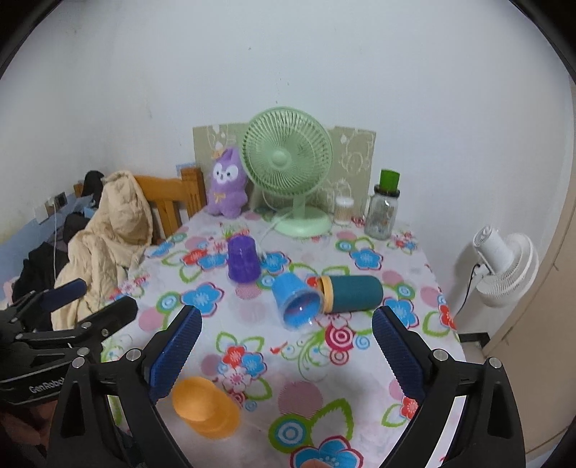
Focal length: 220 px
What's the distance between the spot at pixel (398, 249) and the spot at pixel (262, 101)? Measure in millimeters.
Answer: 584mm
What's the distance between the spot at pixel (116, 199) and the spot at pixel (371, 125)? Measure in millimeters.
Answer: 900mm
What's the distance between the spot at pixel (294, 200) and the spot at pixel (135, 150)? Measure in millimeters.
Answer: 716mm
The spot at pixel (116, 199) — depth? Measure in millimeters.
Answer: 628mm
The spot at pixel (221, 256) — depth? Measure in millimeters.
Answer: 507mm
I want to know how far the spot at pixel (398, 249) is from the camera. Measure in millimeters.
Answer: 541mm
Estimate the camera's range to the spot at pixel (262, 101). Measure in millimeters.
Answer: 567mm
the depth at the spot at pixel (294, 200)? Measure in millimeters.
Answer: 607mm
